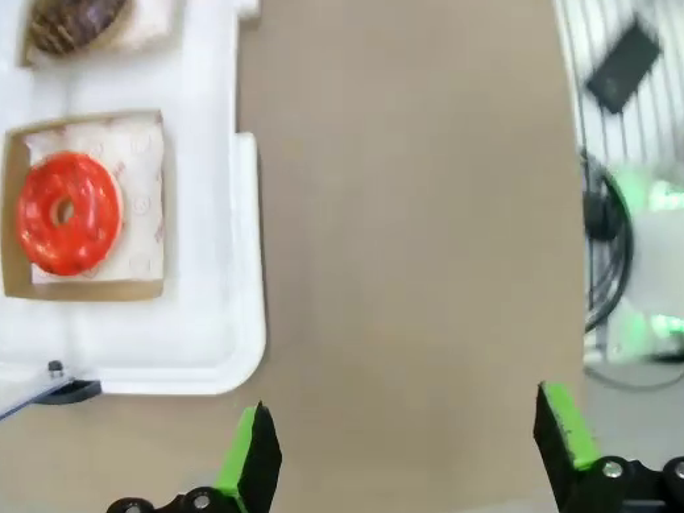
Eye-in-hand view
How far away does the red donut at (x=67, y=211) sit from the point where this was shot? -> Around 30.9cm.
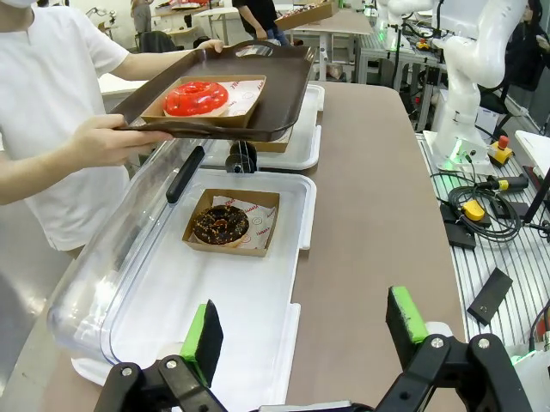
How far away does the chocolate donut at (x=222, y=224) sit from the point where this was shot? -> Around 51.3cm.
